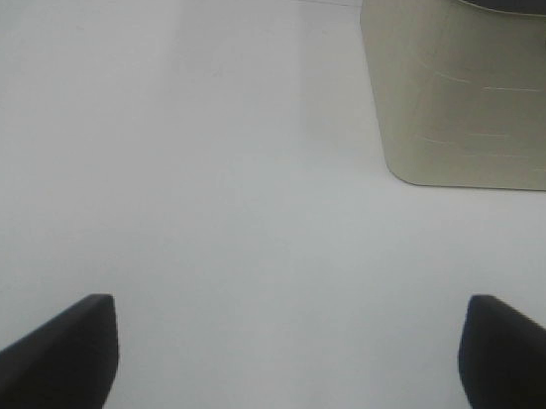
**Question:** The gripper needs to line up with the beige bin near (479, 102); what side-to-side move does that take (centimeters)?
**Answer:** 15.2 centimeters right

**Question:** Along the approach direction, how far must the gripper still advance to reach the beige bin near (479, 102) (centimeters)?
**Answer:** Approx. 28.3 centimeters

